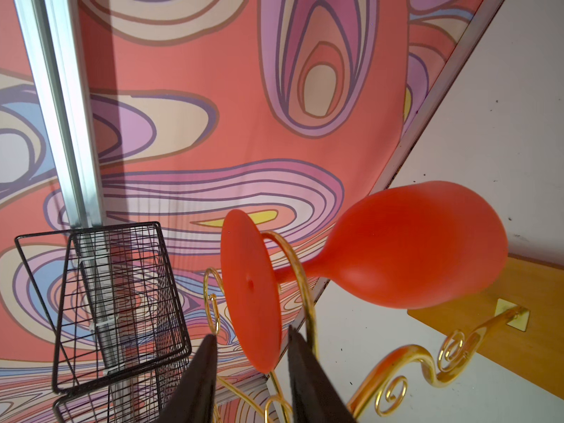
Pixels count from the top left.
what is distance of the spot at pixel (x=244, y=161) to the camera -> 32.7 cm
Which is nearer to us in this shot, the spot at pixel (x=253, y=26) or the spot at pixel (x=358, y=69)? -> the spot at pixel (x=253, y=26)
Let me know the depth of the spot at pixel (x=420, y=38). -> 33.6 cm
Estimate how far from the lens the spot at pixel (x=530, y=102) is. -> 30.2 cm
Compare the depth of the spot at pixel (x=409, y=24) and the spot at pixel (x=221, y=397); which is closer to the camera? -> the spot at pixel (x=409, y=24)
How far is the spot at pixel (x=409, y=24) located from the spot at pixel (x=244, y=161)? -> 25.6 cm
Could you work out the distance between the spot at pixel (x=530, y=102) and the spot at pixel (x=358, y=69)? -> 18.3 cm
